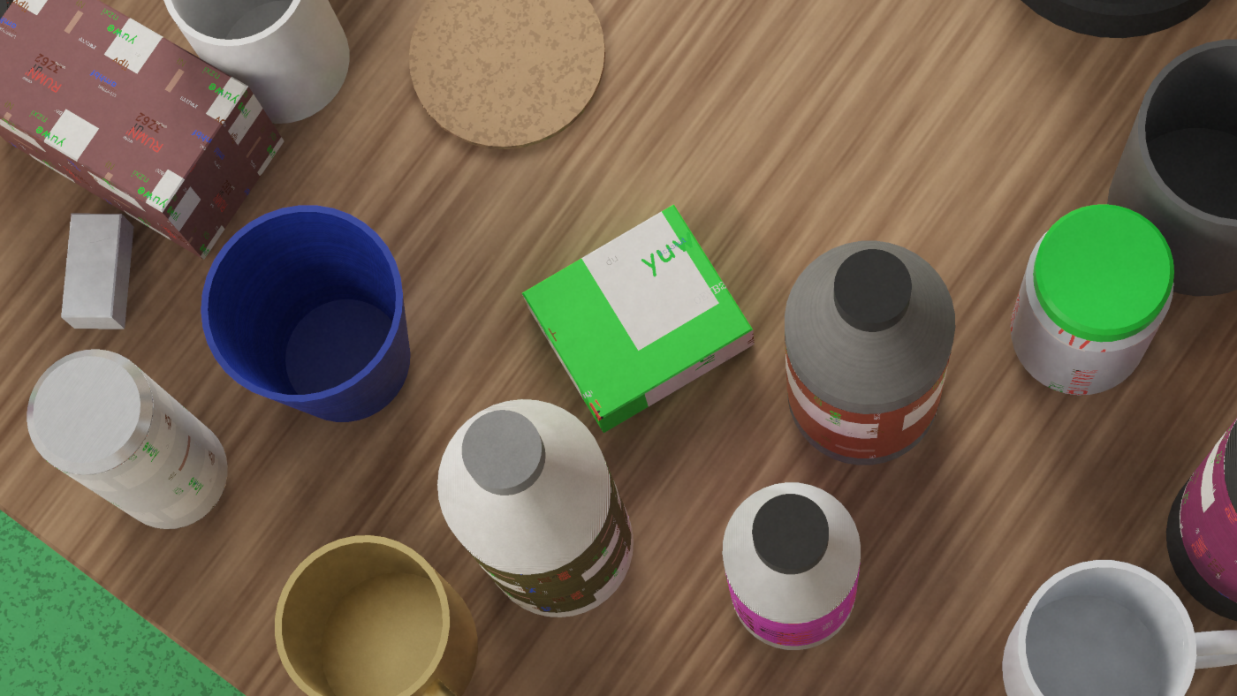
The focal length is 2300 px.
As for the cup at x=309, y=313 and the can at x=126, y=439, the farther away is the cup.
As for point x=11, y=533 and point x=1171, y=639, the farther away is point x=11, y=533.
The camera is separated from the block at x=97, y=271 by 42.5 in.
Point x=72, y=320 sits 42.5 in from the camera.
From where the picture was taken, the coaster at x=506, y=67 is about 43.6 in away.
